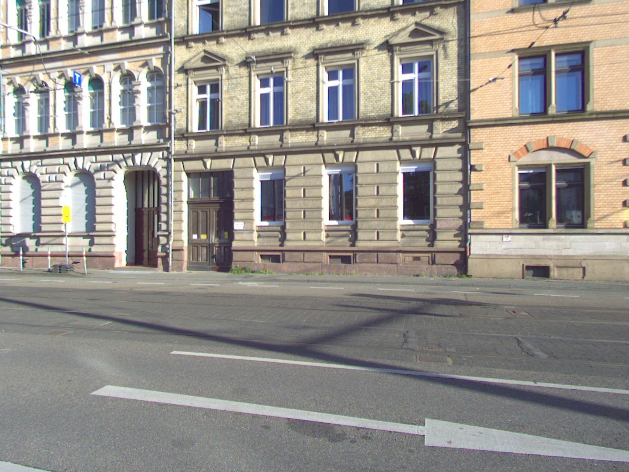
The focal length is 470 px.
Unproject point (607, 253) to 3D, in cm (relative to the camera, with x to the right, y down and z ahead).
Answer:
(878, 49, 1524)

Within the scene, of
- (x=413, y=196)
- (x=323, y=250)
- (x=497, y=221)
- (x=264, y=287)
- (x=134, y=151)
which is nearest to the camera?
(x=264, y=287)

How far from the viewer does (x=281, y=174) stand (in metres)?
17.6

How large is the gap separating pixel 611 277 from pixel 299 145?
1055 centimetres

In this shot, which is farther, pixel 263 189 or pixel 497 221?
pixel 263 189

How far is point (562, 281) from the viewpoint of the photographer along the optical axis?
1508cm

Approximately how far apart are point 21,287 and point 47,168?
792cm

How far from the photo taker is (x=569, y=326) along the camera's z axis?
8.00 metres

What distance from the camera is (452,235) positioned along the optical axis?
637 inches

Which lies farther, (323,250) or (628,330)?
(323,250)

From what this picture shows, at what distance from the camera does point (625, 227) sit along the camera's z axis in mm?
15047

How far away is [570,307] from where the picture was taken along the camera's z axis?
10.2 metres

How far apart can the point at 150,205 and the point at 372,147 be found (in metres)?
9.91

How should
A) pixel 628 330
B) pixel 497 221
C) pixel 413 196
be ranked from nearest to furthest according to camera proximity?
1. pixel 628 330
2. pixel 497 221
3. pixel 413 196

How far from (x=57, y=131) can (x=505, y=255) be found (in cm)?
1840

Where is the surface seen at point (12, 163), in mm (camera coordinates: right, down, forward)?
(-13610, -3166, 19807)

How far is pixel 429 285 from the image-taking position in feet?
48.6

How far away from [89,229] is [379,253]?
40.2 ft

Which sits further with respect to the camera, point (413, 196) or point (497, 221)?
point (413, 196)

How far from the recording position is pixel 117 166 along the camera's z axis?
18.8 meters

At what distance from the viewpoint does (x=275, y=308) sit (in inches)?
382

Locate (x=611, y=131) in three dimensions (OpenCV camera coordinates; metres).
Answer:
(8.91, -3.08, 15.22)

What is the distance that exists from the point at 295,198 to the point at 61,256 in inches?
418
